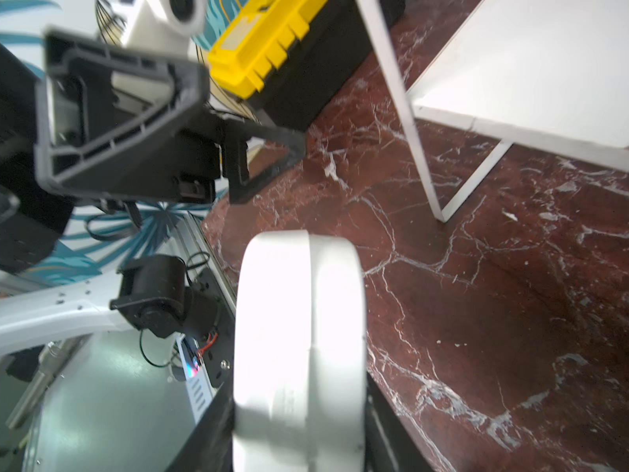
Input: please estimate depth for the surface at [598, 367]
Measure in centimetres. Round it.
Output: I'd estimate 21 centimetres.
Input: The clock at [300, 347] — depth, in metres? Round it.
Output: Around 0.07 metres.
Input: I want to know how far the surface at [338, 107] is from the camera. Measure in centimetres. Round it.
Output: 50 centimetres from the camera.
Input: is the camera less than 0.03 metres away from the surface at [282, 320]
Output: No.
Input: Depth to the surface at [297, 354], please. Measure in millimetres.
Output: Approximately 73 millimetres.
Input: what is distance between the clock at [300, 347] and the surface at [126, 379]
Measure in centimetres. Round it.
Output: Roughly 58 centimetres in a straight line.
